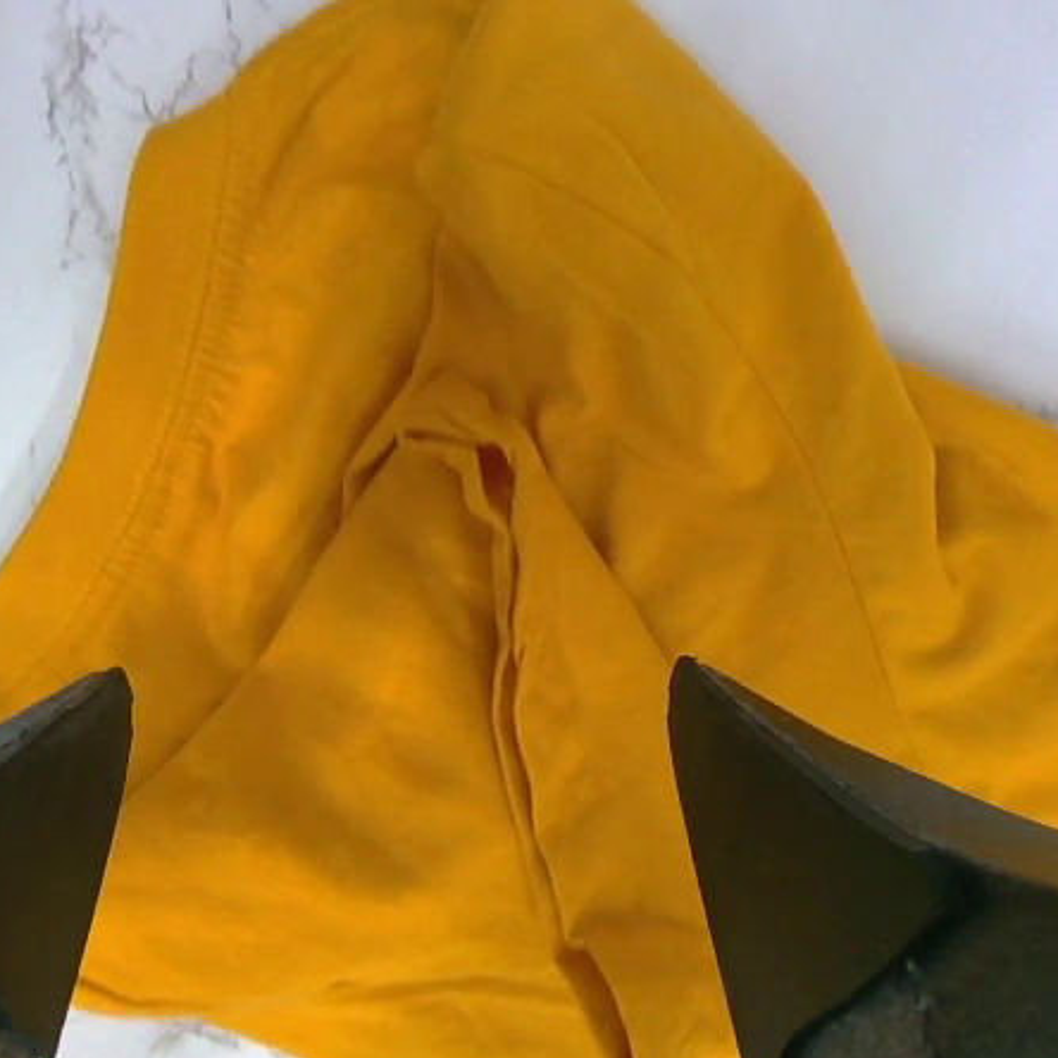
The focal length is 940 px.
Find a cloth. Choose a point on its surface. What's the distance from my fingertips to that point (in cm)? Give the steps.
Where the fingertips would meet: at (396, 692), depth ~ 14.9 cm
Cloth: at (501, 403), depth ~ 19.5 cm
Ahead = object depth - fingertip depth = 19.5 - 14.9 = 4.6 cm
Right of the fingertips ~ 2.1 cm
Down from the fingertips ~ -5.4 cm
Total distance = sqrt(ahead**2 + right**2 + down**2) = sqrt(4.6**2 + 2.1**2 + (-5.4)**2) = 7.4 cm
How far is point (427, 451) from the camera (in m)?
0.20
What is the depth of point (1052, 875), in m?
0.07
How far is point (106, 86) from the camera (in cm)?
19.8
